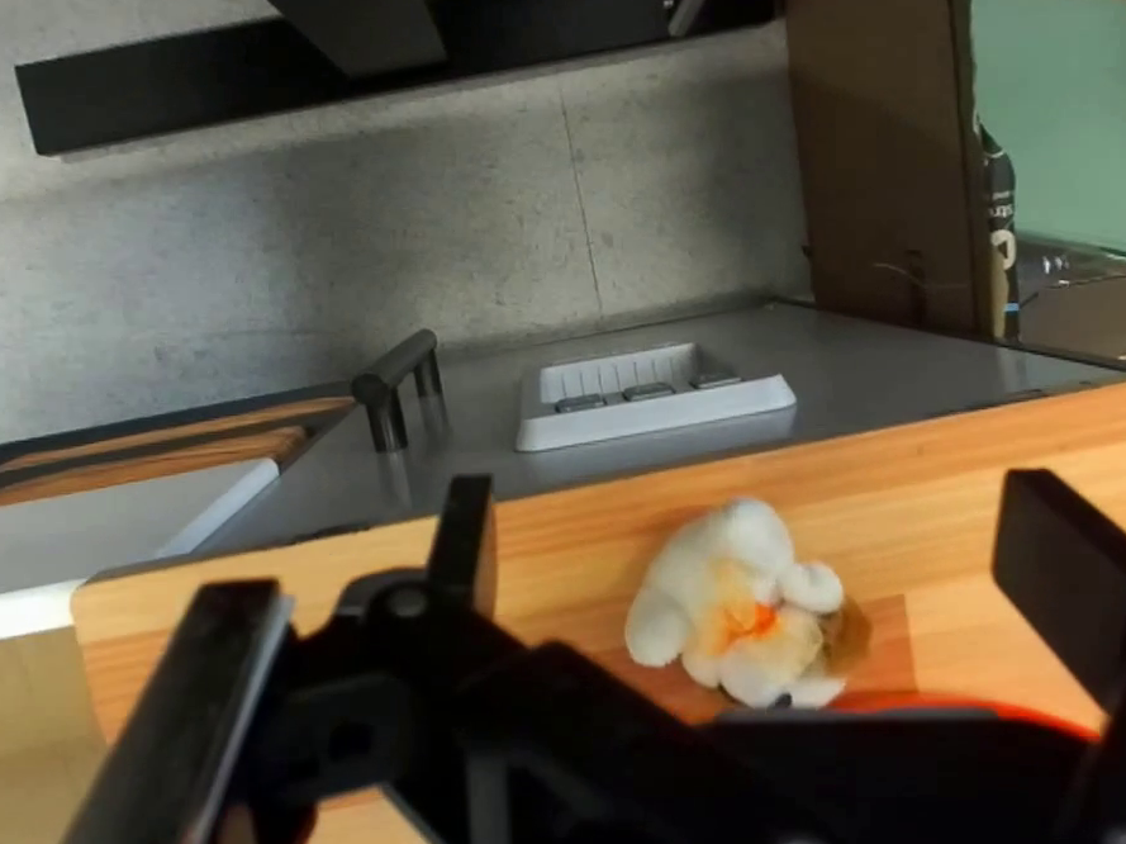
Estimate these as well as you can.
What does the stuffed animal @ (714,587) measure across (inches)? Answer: 1.7 inches
